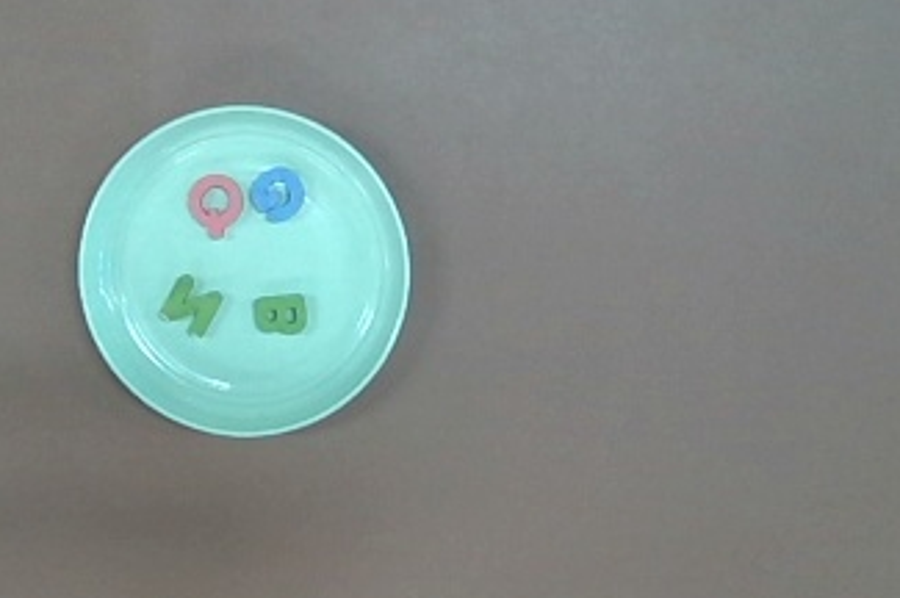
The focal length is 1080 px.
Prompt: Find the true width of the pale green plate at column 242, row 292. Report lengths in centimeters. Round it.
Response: Roughly 20 centimeters.

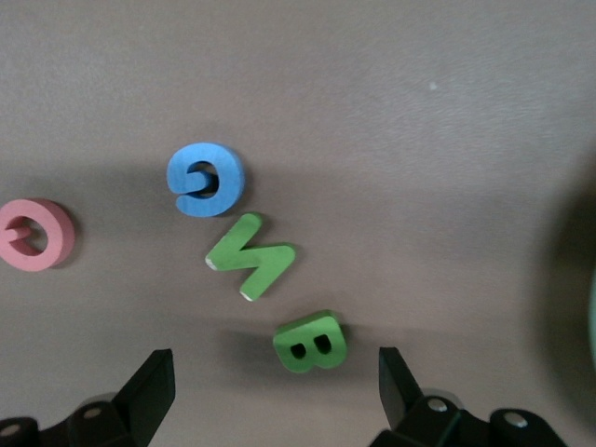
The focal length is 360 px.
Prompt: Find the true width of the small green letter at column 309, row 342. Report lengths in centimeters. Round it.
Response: Roughly 3 centimeters.

